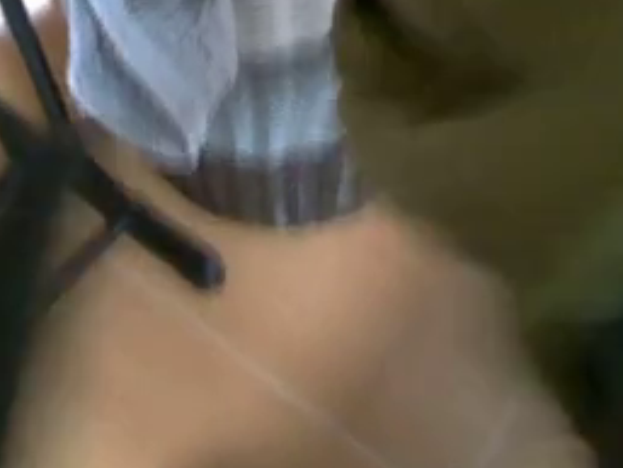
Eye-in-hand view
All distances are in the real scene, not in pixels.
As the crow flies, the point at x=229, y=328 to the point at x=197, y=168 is 6.4 in.
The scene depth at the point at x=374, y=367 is 31.1 in.
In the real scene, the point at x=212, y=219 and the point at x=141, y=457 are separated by 9.9 in, point to point.
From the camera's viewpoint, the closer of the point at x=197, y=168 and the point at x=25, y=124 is the point at x=197, y=168.
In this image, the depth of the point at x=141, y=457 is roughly 29.4 in.
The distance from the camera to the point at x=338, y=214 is 33.8 in.
